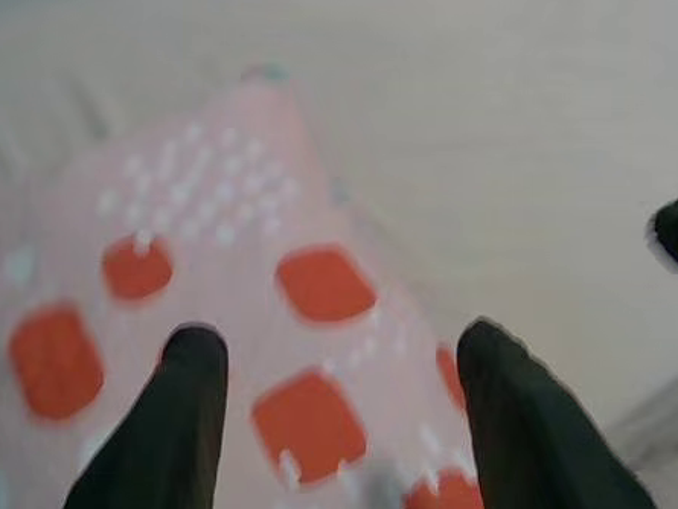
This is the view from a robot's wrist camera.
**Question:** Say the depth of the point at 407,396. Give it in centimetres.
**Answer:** Approx. 34.5 centimeters.

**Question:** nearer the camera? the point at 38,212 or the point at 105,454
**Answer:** The point at 105,454.

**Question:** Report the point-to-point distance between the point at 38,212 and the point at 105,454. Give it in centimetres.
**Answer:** Approx. 35.7 centimeters.

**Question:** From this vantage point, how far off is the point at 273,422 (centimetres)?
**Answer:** Approx. 31.1 centimeters.

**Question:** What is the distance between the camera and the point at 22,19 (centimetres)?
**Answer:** Approx. 80.9 centimeters.

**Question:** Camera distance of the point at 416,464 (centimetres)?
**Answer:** Approx. 32.1 centimeters.

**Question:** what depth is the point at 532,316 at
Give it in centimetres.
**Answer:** Approx. 52.2 centimeters.

